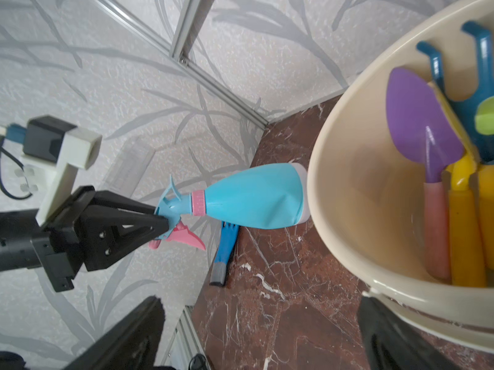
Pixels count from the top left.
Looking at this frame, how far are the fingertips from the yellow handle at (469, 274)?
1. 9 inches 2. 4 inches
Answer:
1
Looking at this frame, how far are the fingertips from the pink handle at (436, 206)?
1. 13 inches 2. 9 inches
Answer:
2
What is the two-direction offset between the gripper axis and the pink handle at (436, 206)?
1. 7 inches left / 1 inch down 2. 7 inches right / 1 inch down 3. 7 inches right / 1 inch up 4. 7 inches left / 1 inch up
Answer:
2
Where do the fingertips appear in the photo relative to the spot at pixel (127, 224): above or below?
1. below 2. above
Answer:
1
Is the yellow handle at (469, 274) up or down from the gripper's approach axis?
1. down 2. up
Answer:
1
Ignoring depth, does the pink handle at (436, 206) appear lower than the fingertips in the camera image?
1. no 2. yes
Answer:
1
